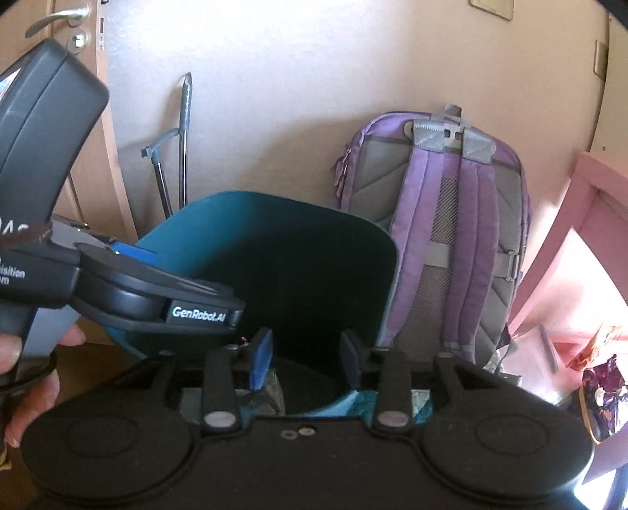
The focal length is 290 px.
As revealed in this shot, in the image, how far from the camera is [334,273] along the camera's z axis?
0.343m

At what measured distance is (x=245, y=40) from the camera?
390mm

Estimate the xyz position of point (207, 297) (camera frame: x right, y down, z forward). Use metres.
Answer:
(-0.044, 0.013, 0.122)

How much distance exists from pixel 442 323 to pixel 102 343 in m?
1.072

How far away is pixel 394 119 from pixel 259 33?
0.920 feet

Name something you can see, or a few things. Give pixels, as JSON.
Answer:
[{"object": "crumpled silvery wrapper", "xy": [271, 392]}]

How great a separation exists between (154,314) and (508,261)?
1.540ft

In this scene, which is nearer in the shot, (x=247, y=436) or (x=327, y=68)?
(x=247, y=436)

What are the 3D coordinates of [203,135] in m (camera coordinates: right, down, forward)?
(-0.214, -0.264, 0.519)

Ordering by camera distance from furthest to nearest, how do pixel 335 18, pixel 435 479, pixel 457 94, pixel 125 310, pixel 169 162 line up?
pixel 169 162 > pixel 457 94 > pixel 335 18 > pixel 125 310 > pixel 435 479

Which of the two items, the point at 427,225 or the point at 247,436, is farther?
the point at 427,225

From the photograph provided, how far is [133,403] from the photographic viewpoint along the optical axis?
55 millimetres

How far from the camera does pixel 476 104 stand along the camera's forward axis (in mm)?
388

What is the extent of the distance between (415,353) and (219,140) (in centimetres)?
53.5

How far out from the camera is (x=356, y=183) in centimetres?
42.7

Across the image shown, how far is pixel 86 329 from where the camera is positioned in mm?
790

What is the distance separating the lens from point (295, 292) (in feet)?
1.270

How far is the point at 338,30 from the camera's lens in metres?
0.361
